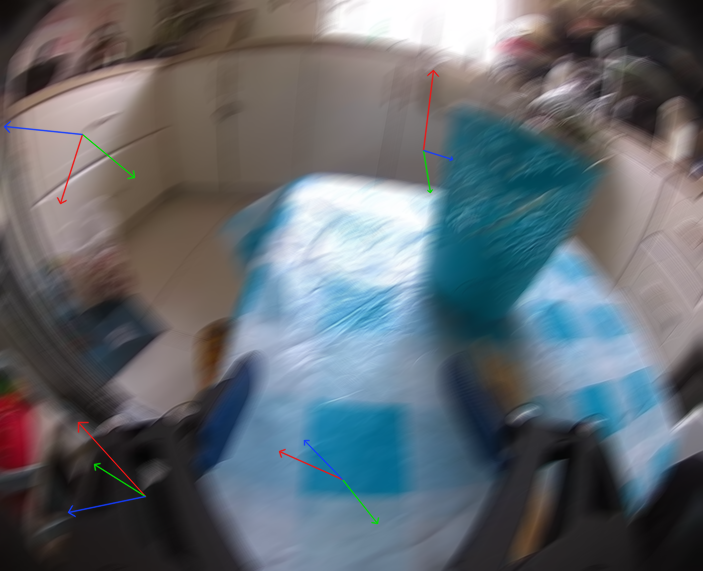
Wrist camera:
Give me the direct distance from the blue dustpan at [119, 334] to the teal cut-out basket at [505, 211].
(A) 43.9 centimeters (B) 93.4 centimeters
(B)
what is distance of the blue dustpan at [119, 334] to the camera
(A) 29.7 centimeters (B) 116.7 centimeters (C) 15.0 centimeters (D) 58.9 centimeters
(D)
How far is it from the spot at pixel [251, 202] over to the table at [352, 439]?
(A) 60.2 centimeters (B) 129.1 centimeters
(B)
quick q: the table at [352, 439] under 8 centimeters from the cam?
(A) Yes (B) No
(B)
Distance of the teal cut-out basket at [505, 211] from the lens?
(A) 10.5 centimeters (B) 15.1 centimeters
(B)
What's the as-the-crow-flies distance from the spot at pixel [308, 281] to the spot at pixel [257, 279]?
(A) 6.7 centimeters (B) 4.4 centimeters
(B)
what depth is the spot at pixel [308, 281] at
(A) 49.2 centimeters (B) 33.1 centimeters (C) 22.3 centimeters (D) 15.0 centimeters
(C)
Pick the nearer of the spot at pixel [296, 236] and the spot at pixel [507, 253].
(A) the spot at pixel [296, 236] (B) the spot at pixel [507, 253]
(B)
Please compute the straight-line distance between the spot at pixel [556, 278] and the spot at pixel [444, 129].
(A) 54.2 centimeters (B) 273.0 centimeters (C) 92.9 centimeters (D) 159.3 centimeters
(C)
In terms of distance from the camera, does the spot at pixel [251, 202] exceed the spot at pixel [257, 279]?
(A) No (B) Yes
(B)
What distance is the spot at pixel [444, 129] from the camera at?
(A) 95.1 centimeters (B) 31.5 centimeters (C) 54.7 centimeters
(A)
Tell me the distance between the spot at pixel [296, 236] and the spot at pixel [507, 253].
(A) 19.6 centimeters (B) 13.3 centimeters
(A)
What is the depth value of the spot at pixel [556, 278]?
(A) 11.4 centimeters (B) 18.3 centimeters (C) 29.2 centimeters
(C)
